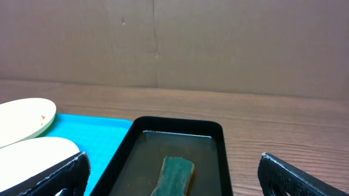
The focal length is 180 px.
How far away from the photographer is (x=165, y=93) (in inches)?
24.30

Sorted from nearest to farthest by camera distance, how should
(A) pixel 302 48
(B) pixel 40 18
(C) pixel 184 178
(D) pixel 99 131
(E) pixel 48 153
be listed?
1. (C) pixel 184 178
2. (E) pixel 48 153
3. (D) pixel 99 131
4. (A) pixel 302 48
5. (B) pixel 40 18

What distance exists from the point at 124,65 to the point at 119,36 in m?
0.102

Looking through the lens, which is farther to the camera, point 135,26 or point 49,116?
point 135,26

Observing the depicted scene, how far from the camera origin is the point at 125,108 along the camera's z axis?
0.523 m

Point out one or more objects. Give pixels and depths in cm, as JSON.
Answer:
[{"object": "sponge", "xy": [173, 175], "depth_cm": 27.1}]

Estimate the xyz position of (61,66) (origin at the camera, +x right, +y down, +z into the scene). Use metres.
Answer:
(-0.429, -0.120, 0.675)

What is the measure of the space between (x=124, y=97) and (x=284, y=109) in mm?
495

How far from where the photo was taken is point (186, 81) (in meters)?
0.634

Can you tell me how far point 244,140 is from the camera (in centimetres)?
39.1

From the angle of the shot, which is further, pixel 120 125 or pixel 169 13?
pixel 169 13

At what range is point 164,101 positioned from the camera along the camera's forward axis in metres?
0.557

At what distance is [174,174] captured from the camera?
0.273 meters

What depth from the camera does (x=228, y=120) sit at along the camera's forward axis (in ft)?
1.520

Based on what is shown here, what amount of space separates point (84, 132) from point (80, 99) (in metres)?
0.201

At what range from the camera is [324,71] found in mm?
549

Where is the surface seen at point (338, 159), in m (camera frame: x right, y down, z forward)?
(0.320, 0.120, 0.340)

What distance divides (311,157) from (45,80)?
0.896 metres
